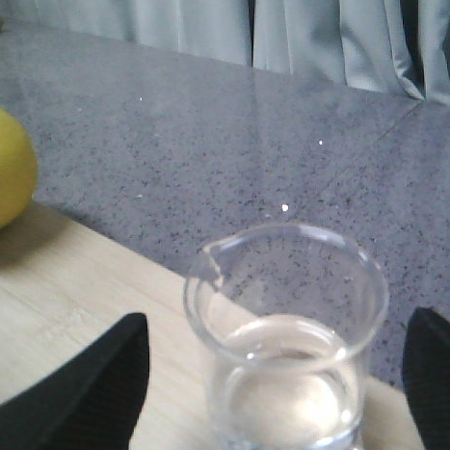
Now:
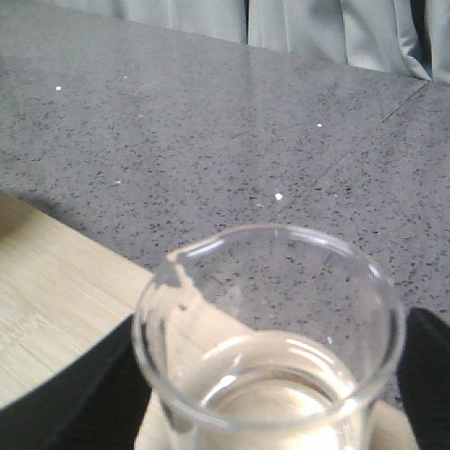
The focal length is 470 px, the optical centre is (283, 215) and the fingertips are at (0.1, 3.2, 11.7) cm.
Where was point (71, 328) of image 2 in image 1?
[110, 320]
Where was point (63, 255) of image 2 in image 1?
[98, 259]
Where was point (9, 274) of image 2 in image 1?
[52, 275]
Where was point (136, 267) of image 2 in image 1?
[162, 269]
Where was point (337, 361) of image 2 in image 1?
[336, 338]
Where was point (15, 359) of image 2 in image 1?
[65, 347]
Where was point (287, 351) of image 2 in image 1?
[296, 329]
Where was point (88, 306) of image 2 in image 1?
[122, 302]
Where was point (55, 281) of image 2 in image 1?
[93, 281]
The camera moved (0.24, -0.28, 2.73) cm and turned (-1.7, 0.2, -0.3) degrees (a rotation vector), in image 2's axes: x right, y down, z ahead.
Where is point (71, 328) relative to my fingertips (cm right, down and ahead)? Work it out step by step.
In image 1: (110, 320)
Lens distortion: small
With the camera's turn undone = (110, 320) rotated by (1.7, -0.2, 0.3) degrees = (109, 305)
Parallax in x = 109 − 71 = 38 px
Pixels from centre = 109 − 283 = -174 px
Depth = (focal length × move right − pixels from centre × move ahead) ÷ parallax = (470 × 0.24 − (-174) × 2.73) ÷ 38 = (112.8 − (-475.02)) ÷ 38 = 587.82 ÷ 38 = 15.5 cm
Right of the camera = (x − centre x) × depth ÷ focal length = (71 − 283) × 15.5 ÷ 470 = -7.0 cm
Down from the camera = (y − centre y) × depth ÷ focal length = (328 − 215) × 15.5 ÷ 470 = 3.7 cm
Offset = (right, down, depth) − fingertips = (-7.0, 3.7, 15.5) − (0.1, 3.2, 11.7) = (-7.1, 0.5, 3.8) cm
Between the fingers? no
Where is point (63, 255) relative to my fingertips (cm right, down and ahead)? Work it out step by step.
In image 1: (98, 259)
Lens distortion: small
With the camera's turn undone = (98, 259) rotated by (1.7, -0.2, 0.3) degrees = (96, 244)
Parallax in x = 96 − 63 = 33 px
Pixels from centre = 96 − 283 = -187 px
Depth = (focal length × move right − pixels from centre × move ahead) ÷ parallax = (470 × 0.24 − (-187) × 2.73) ÷ 33 = (112.8 − (-510.51)) ÷ 33 = 623.31 ÷ 33 = 18.9 cm
Right of the camera = (x − centre x) × depth ÷ focal length = (63 − 283) × 18.9 ÷ 470 = -8.8 cm
Down from the camera = (y − centre y) × depth ÷ focal length = (255 − 215) × 18.9 ÷ 470 = 1.6 cm
Offset = (right, down, depth) − fingertips = (-8.8, 1.6, 18.9) − (0.1, 3.2, 11.7) = (-8.9, -1.6, 7.2) cm
Between the fingers? no
